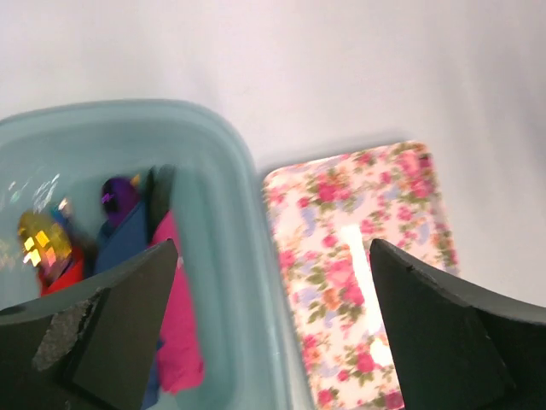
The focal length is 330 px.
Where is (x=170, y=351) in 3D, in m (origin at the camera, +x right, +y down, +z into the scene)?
(-0.103, 0.139, 0.321)

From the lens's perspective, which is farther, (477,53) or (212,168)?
(477,53)

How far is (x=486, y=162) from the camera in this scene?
0.440m

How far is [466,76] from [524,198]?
183 millimetres

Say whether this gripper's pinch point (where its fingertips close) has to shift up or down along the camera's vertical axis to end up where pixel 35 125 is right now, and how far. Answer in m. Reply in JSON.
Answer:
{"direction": "up", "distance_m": 0.087}

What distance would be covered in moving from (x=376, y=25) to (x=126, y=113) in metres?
0.331

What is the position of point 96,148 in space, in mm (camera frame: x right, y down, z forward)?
(-174, -58, 322)

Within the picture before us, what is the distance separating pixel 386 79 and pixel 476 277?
27.8 centimetres

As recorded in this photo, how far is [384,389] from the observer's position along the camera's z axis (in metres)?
0.386

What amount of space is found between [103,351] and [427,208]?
405 mm

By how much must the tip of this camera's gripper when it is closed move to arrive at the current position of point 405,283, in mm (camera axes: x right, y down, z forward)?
(45, 7, -40)

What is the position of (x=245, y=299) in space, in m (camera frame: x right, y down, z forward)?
(-0.034, 0.101, 0.367)

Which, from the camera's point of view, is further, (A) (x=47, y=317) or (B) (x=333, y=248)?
(B) (x=333, y=248)

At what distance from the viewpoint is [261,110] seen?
0.388m

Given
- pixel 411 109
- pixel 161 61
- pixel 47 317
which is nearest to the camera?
pixel 47 317

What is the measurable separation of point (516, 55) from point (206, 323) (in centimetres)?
54.3

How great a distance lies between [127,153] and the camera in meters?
0.336

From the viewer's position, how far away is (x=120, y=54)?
1.193 ft

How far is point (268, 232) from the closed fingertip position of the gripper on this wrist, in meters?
0.228

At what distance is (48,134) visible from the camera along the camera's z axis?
11.33 inches

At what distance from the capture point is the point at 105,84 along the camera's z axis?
1.176 feet

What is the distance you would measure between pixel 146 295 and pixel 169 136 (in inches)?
9.26

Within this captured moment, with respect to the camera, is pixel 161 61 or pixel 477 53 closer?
pixel 161 61

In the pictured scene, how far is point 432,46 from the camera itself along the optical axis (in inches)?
17.26

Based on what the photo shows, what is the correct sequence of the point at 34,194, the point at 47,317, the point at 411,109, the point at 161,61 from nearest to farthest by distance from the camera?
the point at 47,317
the point at 34,194
the point at 161,61
the point at 411,109

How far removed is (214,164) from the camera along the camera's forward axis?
35.5 centimetres

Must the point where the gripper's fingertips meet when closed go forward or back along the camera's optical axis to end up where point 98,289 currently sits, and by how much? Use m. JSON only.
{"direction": "back", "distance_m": 0.061}
